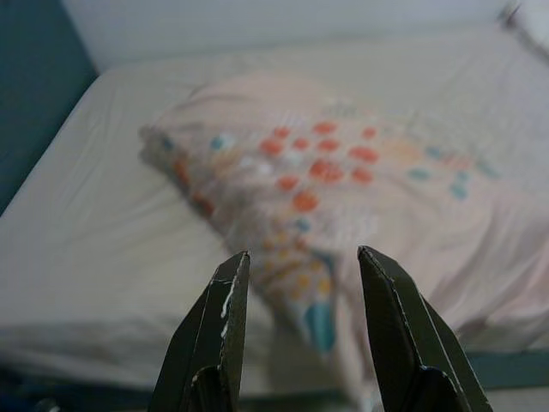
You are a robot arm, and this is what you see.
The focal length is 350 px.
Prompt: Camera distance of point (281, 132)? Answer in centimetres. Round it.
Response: From where the picture was taken, point (281, 132) is about 51 cm away.

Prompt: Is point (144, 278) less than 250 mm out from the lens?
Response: No

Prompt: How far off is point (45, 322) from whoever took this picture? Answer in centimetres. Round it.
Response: From where the picture was taken, point (45, 322) is about 50 cm away.

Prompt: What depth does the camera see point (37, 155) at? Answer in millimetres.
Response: In camera coordinates, point (37, 155) has a depth of 798 mm.

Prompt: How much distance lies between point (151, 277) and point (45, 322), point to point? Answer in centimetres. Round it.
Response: In the real scene, point (151, 277) and point (45, 322) are separated by 16 cm, point to point.

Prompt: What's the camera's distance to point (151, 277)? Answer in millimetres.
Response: Measured from the camera, point (151, 277) is 527 mm away.

